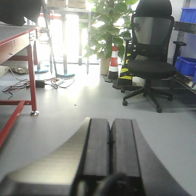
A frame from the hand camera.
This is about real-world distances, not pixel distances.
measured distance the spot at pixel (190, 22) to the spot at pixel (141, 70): 72 centimetres.
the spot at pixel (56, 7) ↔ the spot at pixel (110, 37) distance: 82 centimetres.
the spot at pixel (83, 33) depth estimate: 331 centimetres.
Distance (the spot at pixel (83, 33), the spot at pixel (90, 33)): 45 centimetres.
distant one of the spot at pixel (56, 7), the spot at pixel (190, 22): The spot at pixel (56, 7).
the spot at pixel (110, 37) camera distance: 285 centimetres.
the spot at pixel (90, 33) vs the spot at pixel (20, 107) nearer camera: The spot at pixel (20, 107).
